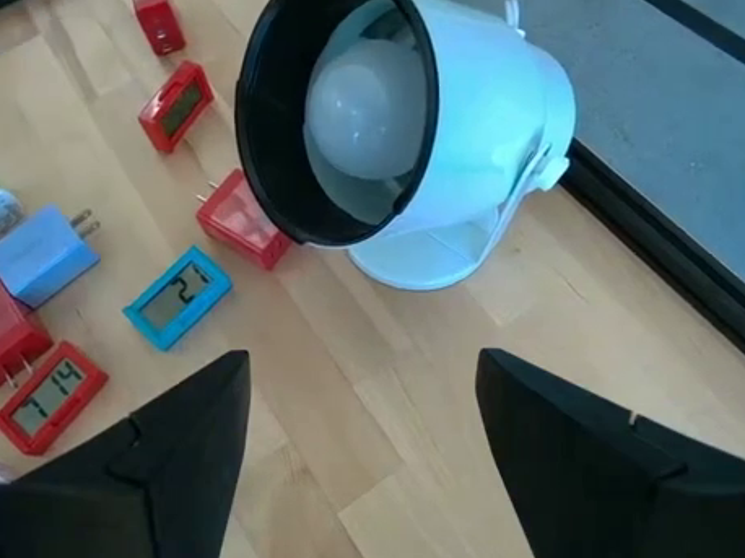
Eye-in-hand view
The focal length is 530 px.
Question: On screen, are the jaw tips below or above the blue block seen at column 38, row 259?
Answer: below

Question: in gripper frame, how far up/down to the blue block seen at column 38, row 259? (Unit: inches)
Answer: down by 2.0

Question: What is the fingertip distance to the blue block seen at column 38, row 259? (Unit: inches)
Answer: 12.1

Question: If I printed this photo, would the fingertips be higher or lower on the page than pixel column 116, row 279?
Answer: lower

